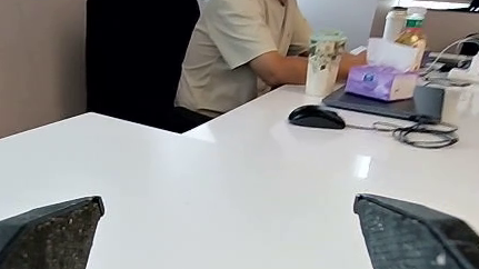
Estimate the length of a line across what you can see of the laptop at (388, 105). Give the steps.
Real size ≈ 25.5 cm
Edge pixels: (325, 105), (442, 105)
Apparent size = 442 − 325 = 117 px
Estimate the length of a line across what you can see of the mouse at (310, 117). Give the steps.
Real size ≈ 9.1 cm
Edge pixels: (289, 117), (340, 117)
Apparent size = 340 − 289 = 51 px
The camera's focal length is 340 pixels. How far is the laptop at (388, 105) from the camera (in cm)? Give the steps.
Distance = focal length × real size ÷ apparent size = 340 × 25.5 ÷ 117 = 74.1 cm
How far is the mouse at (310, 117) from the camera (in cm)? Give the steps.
Distance = focal length × real size ÷ apparent size = 340 × 9.1 ÷ 51 = 60.7 cm
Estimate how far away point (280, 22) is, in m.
1.039
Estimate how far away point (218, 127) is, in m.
0.622
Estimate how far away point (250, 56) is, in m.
0.935
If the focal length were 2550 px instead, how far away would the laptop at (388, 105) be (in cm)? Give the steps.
Distance = focal length × real size ÷ apparent size = 2550 × 25.5 ÷ 117 = 555.8 cm
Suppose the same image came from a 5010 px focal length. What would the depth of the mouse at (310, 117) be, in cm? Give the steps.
Distance = focal length × real size ÷ apparent size = 5010 × 9.1 ÷ 51 = 893.9 cm
